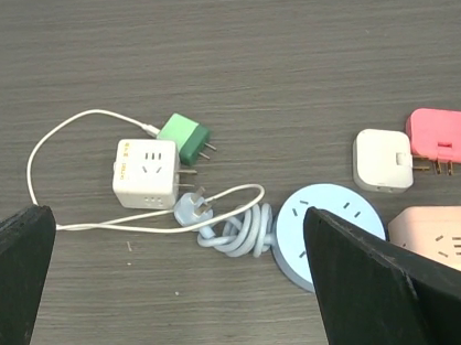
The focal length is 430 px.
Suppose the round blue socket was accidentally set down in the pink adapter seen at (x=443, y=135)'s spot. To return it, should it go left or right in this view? Left
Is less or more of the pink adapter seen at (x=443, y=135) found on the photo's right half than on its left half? More
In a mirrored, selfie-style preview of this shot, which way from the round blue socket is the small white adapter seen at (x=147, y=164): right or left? Right
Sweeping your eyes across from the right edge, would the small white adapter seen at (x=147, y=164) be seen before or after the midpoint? After
